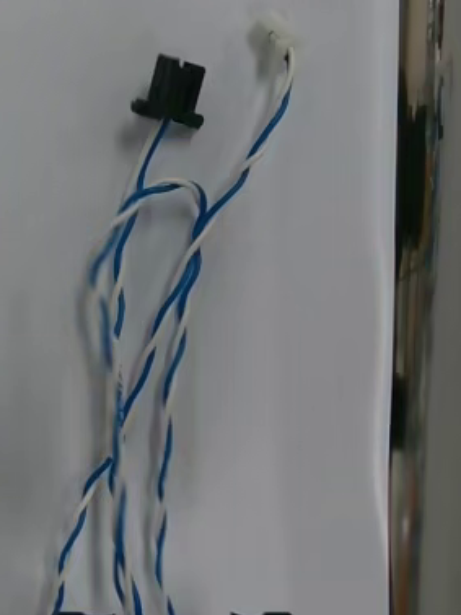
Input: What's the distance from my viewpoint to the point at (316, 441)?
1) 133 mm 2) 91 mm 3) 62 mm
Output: 1) 133 mm
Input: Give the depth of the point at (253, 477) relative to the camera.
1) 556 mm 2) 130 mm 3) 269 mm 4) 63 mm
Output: 2) 130 mm
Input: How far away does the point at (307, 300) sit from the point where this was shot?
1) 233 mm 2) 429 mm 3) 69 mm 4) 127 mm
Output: 4) 127 mm
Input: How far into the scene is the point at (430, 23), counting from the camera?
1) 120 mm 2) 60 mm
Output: 1) 120 mm
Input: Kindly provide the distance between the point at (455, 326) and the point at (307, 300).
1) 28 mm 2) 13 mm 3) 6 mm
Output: 1) 28 mm
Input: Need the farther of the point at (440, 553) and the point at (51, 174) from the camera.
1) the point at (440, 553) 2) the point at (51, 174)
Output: 1) the point at (440, 553)
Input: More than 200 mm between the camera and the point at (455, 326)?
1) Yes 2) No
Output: 2) No
